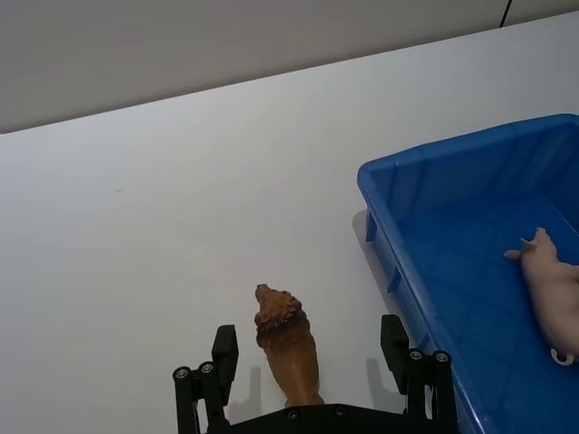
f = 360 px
**Question:** So which is further, the box at pixel (380, 179) or the brown doll at pixel (282, 318)?
**Answer:** the box

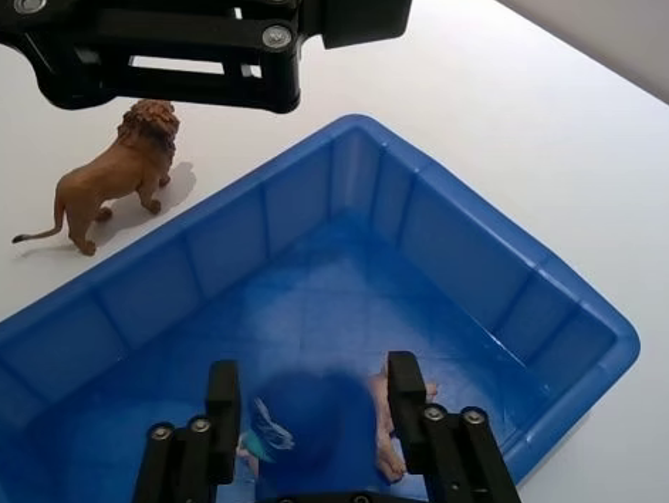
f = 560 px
**Question:** So which is further, the brown lion doll at pixel (108, 185) or the spot at (205, 483)?
**Answer:** the brown lion doll at pixel (108, 185)

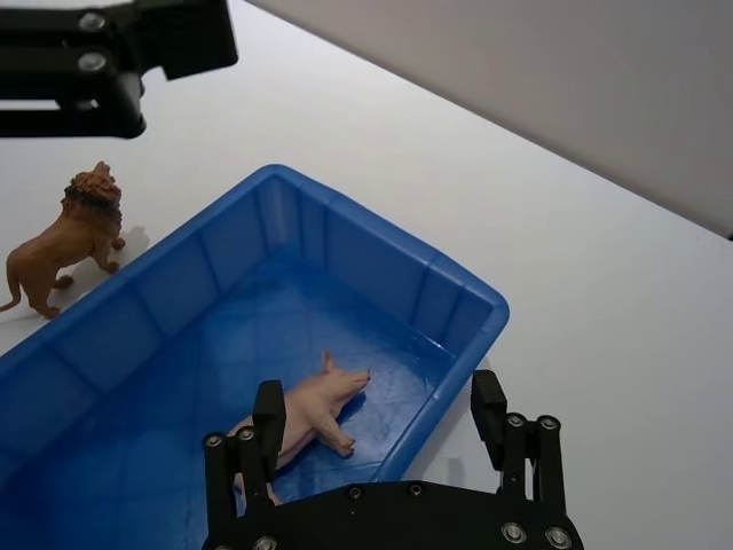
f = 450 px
**Question:** So which is further, the pale pink doll at pixel (306, 414) or the brown doll at pixel (69, 235)?
**Answer:** the brown doll

